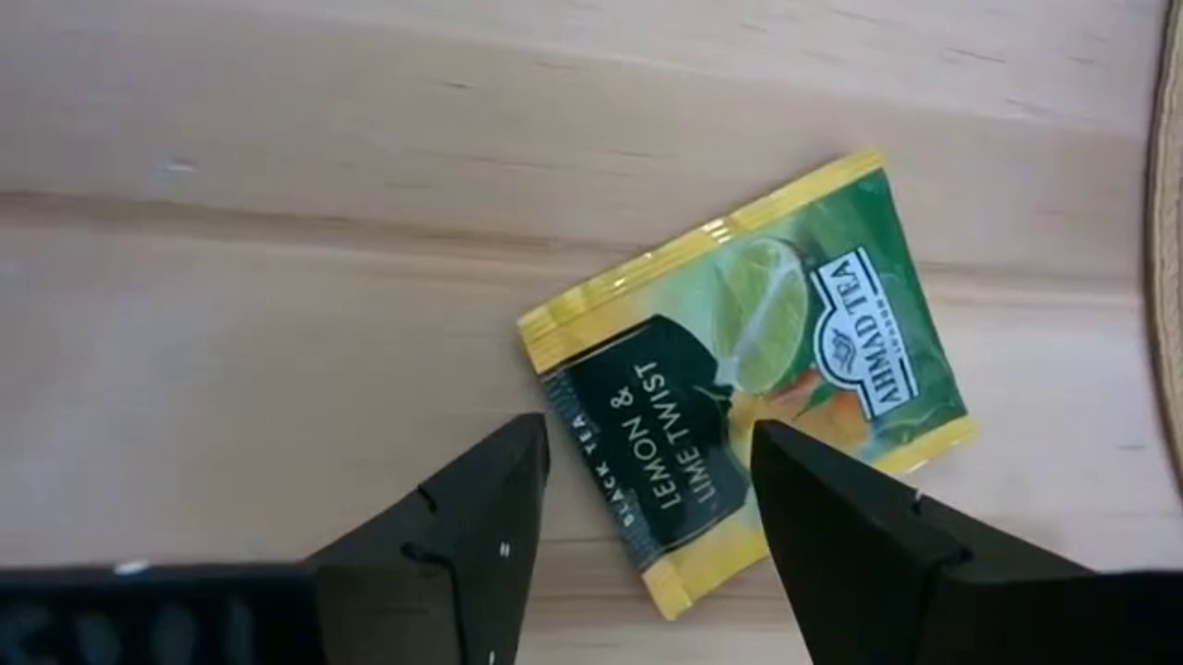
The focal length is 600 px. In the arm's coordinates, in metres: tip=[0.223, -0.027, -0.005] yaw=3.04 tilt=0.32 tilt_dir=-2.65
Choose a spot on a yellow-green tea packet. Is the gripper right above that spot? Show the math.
Yellow-green tea packet: pixel (740, 379)
Where the gripper would land: (643, 435)
Error right in the image ≈ 0.019 m
Error up in the image ≈ 0.010 m
Image right, in the arm's axes = (cos(yaw), sin(yaw)) = (cos(3.04), sin(3.04)) = (-0.995, 0.101)
Image up, in the arm's axes = (-sin(yaw), cos(yaw)) = (-0.101, -0.995)
Move = error right * image right + error up * image up = 0.019 * (-0.995, 0.101) + 0.010 * (-0.101, -0.995) = (-0.020, -0.008) m
New position = tip + move = (0.223, -0.027) + (-0.020, -0.008) = (0.203, -0.035) m
Distance to move = sqrt((-0.020)^2 + (-0.008)^2) = 0.022 m
Lined up (within 0.02 m)? 0.022 >= 0.02, so no
